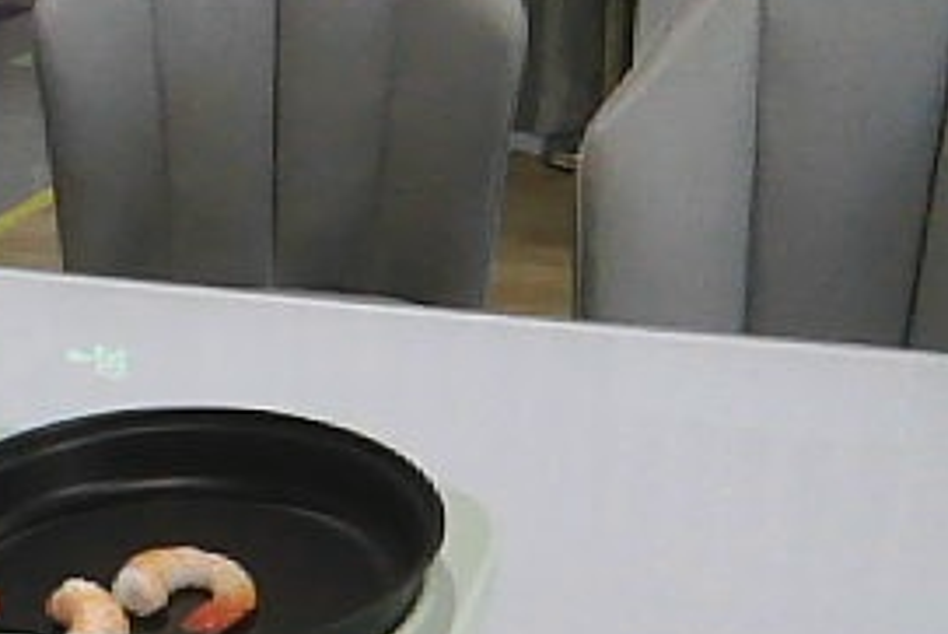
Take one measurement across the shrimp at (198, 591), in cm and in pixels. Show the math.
True size ≈ 4.1 cm
Edge pixels: (123, 565), (252, 611)
Size in pixels = √((252 − 123)² + (611 − 565)²) = 137 px
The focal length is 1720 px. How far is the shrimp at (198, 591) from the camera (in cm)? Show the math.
Distance = focal length × true size ÷ size in pixels = 1720 × 4.1 ÷ 137 = 51.5 cm
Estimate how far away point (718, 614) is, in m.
0.619
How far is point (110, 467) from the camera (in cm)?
57.8
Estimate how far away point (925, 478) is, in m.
0.720
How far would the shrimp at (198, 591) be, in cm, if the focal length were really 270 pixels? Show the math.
Distance = focal length × true size ÷ size in pixels = 270 × 4.1 ÷ 137 = 8.1 cm
